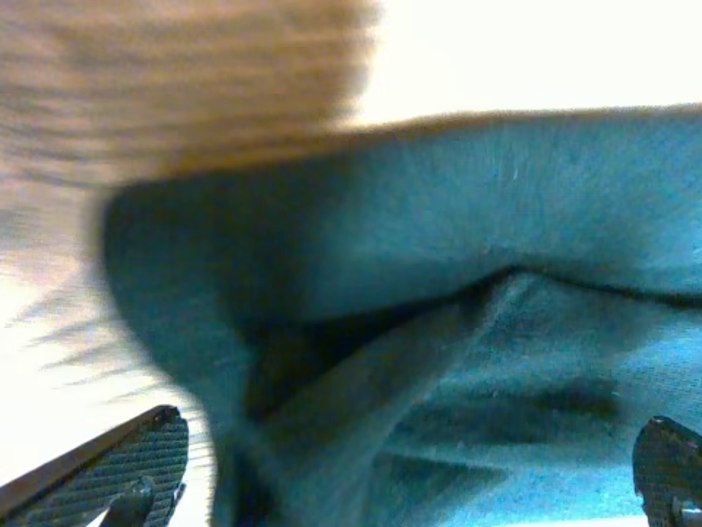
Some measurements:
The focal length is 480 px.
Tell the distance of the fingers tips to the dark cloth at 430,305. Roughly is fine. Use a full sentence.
The Euclidean distance from the gripper fingertips to the dark cloth at 430,305 is 4 cm.
